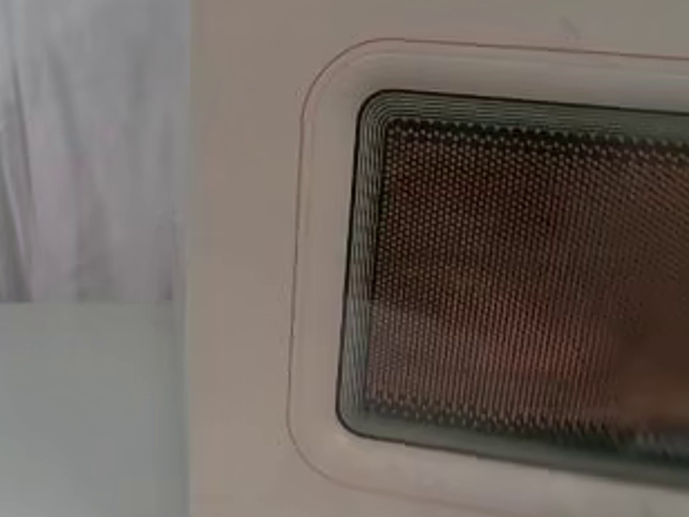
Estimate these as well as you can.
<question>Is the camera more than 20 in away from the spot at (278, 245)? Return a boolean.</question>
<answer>False</answer>
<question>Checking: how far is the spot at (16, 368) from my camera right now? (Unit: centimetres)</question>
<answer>About 51.7 cm</answer>
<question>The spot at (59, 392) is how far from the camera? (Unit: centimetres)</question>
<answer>About 49.4 cm</answer>
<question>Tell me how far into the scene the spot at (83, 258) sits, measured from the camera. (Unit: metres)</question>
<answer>About 0.670 m</answer>
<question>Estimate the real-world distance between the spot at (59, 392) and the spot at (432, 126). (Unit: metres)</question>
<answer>About 0.297 m</answer>
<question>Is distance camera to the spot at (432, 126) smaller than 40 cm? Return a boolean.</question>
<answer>True</answer>
